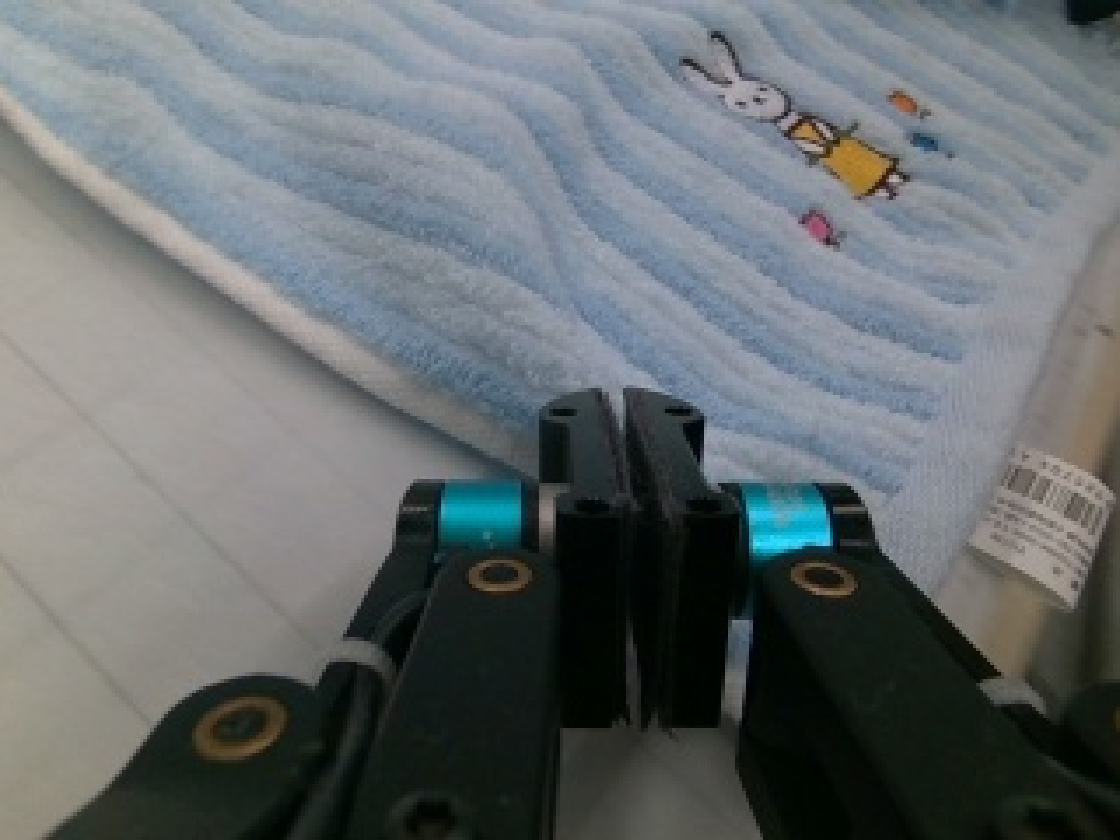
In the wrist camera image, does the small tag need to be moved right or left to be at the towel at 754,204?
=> left
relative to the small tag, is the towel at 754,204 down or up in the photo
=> up
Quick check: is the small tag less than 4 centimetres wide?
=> yes
